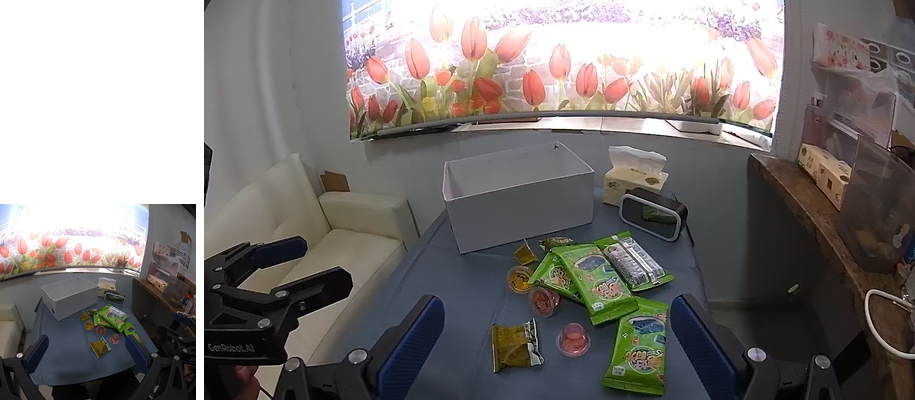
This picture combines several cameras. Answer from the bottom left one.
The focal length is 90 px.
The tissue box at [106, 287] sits 654 millimetres from the camera.
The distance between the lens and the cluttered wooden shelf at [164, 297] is 606 millimetres.
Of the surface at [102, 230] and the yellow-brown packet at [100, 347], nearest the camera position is the yellow-brown packet at [100, 347].
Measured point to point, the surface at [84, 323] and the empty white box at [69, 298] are 141 millimetres apart.
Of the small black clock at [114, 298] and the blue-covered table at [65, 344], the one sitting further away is the small black clock.
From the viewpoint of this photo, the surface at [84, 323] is 442 millimetres away.
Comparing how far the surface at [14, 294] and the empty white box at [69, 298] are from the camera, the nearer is the empty white box at [69, 298].
